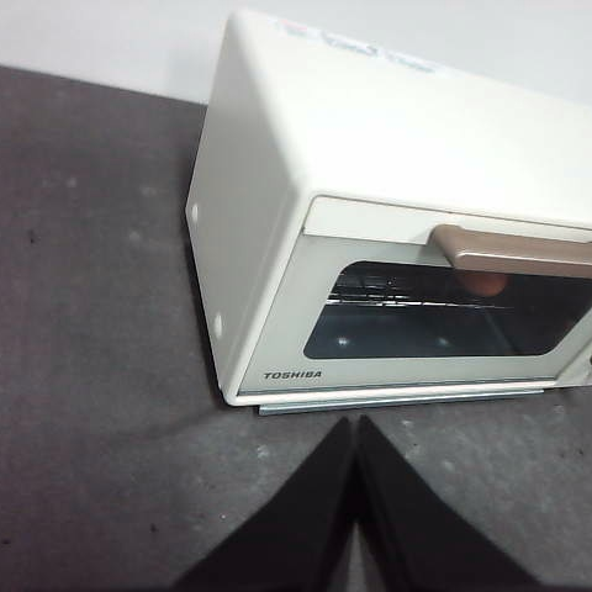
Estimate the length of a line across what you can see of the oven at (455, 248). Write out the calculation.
Physical size ~ 26.9 cm
Opposite edges: (420, 401), (494, 82)
Size in the image = sqrt((494 - 420)**2 + (401 - 82)**2) = 327 px
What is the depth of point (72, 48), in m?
0.614
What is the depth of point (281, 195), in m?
0.278
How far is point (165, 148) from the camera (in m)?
0.607
